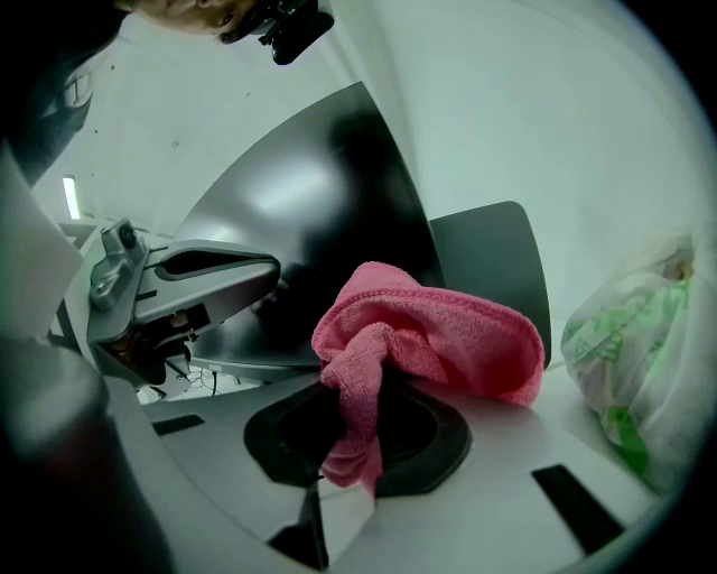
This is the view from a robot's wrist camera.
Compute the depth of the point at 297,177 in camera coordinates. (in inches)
6.9
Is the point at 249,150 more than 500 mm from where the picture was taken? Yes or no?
no
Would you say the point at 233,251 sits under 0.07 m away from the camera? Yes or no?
no
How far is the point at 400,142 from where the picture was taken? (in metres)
1.831
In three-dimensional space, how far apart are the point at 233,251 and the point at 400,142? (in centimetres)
263.2
